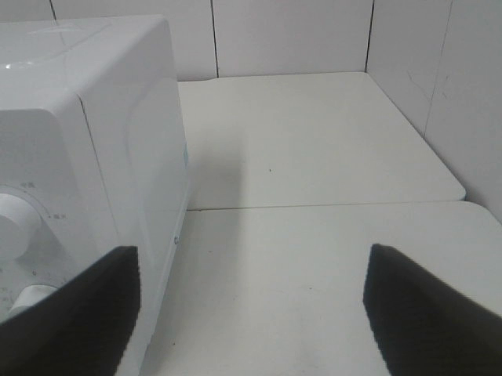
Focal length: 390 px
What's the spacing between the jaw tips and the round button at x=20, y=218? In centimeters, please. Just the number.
16.6
